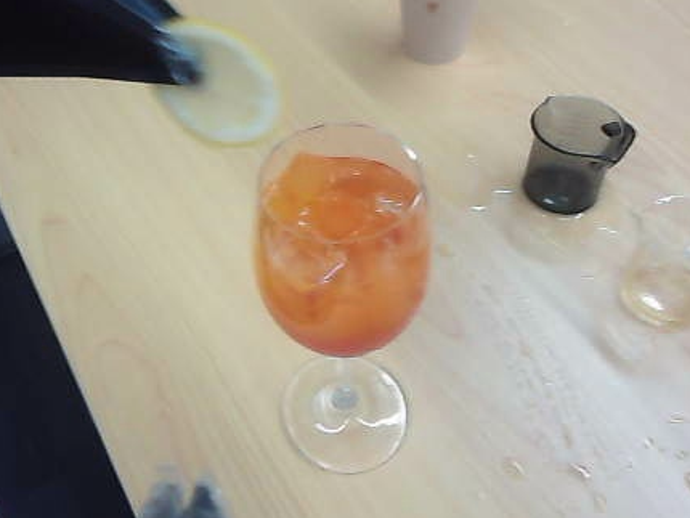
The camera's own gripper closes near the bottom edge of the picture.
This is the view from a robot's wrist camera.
- How far is the goblet located at x=342, y=254 from the end effector fingertips?
Options: 4.4 centimetres | 19.1 centimetres | 11.7 centimetres | 7.2 centimetres
- 19.1 centimetres
